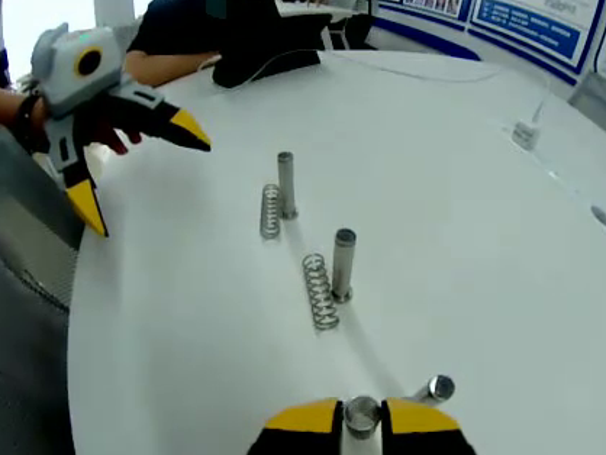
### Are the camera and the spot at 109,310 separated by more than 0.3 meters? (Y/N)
N

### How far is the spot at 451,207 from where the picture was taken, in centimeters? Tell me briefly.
From the lens, the spot at 451,207 is about 26.3 centimeters away.

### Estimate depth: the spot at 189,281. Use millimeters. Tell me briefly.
The spot at 189,281 is at a depth of 215 millimeters.

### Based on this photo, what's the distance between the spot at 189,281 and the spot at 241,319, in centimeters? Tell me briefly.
A string stretched from the spot at 189,281 to the spot at 241,319 would measure 5.4 centimeters.

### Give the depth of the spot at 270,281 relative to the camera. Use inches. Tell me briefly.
The range from the camera to the spot at 270,281 is 8.4 inches.

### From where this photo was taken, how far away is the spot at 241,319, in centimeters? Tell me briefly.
The estimated depth of the spot at 241,319 from the camera is 19.3 centimeters.

